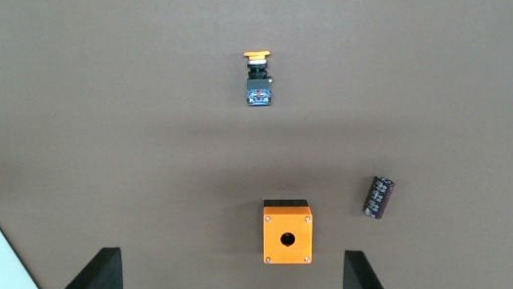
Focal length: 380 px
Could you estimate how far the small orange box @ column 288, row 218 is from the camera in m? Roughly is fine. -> ~0.55 m
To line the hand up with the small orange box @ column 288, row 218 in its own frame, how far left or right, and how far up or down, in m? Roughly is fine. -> right 0.05 m / down 0.13 m
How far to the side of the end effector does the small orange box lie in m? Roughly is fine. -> right 0.05 m
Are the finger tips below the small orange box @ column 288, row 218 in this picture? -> yes
